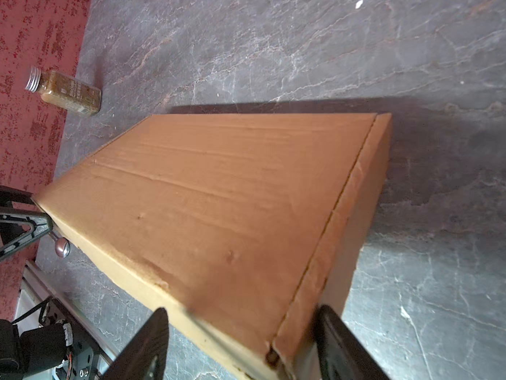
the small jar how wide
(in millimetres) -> 57 mm.
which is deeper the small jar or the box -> The small jar.
